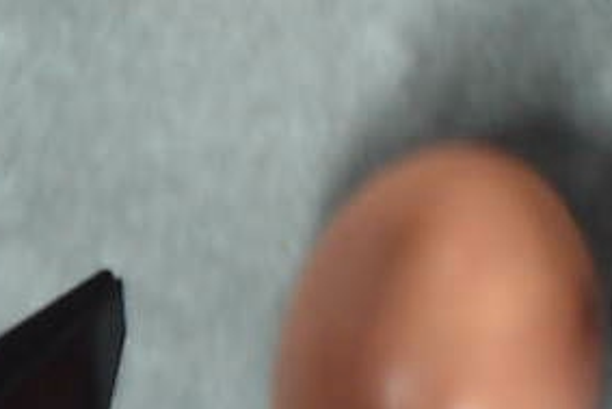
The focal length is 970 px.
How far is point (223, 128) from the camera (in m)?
0.170
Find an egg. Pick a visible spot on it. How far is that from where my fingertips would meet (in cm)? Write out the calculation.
Where the fingertips would meet: at (375, 298), depth ≈ 12.3 cm
Egg: at (437, 360), depth ≈ 12.0 cm
Forward = object depth − fingertip depth = 12.0 − 12.3 = -0.3 cm
Right of the fingertips ≈ 0.8 cm
Down from the fingertips ≈ 0.7 cm
Straight-line distance = √(forward² + right² + down²) = √((-0.3)² + 0.8² + 0.7²) = 1.1 cm
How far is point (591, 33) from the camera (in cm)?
15.8
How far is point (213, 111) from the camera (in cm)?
17.1
